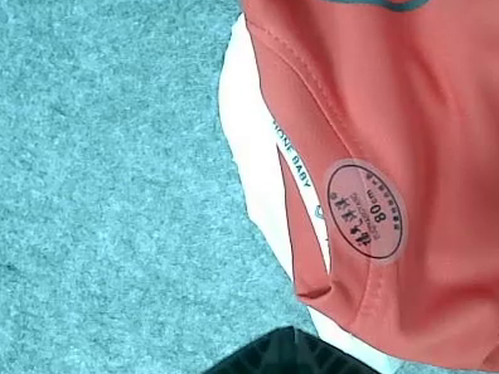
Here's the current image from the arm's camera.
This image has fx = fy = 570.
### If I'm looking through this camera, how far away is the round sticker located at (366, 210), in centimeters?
Approx. 18.7 cm.

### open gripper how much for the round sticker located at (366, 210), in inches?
Approx. 0.9 in.

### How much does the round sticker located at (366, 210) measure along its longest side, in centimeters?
Approx. 3.3 cm.

